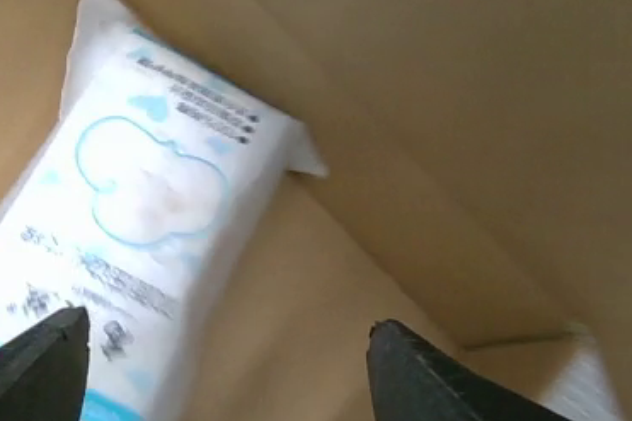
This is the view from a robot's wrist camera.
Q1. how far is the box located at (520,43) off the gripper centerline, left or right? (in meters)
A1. 0.067 m to the right

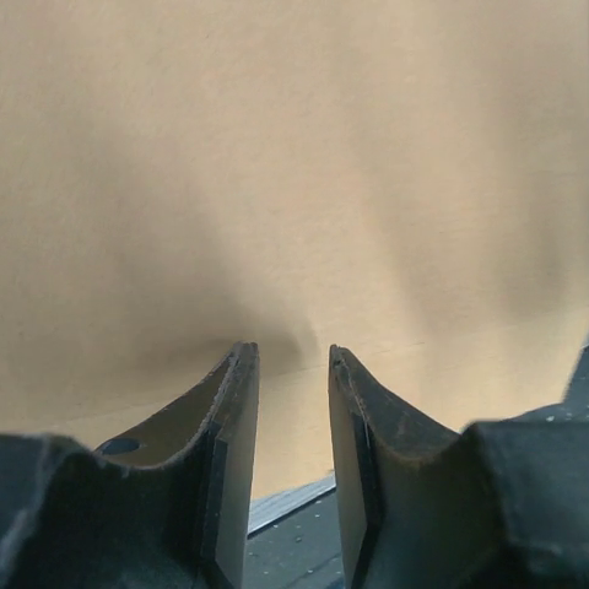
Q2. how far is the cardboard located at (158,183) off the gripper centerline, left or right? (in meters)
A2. 0.040 m to the left

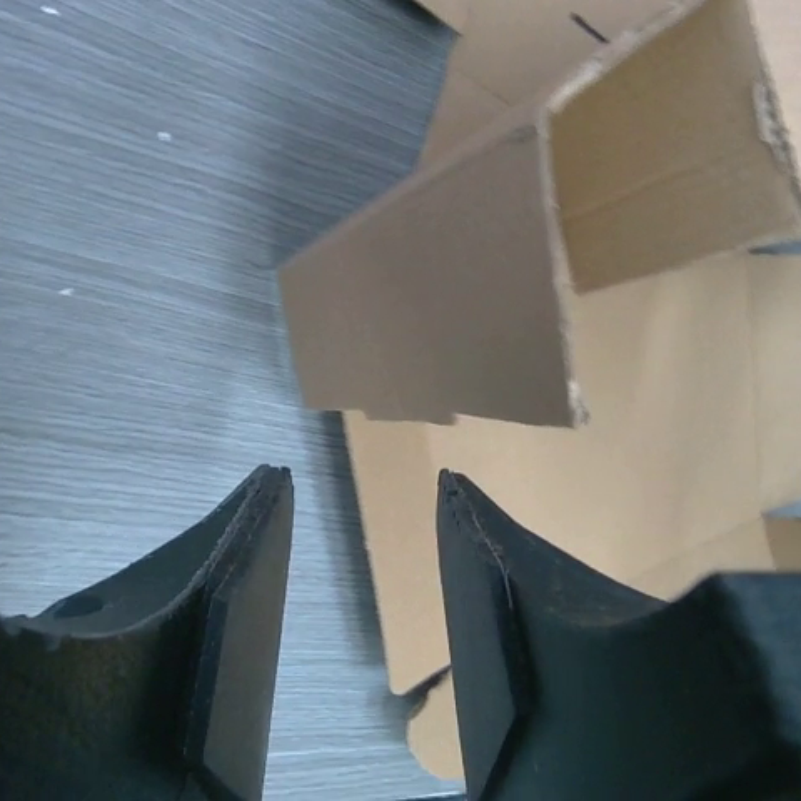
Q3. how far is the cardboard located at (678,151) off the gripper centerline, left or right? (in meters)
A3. 0.076 m to the right

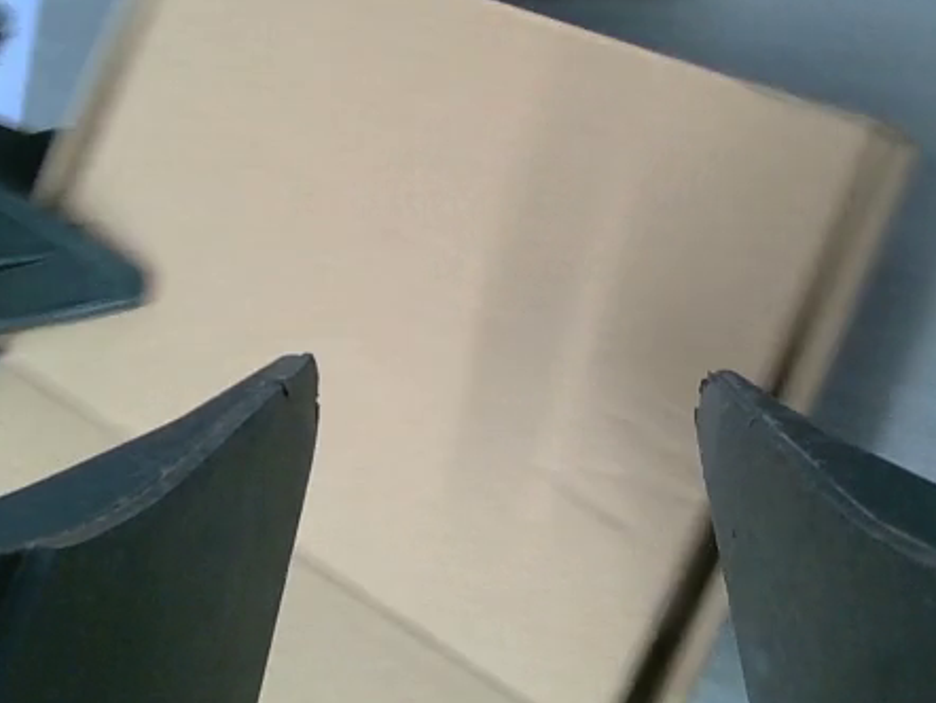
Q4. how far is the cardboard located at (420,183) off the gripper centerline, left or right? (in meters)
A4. 0.029 m to the left

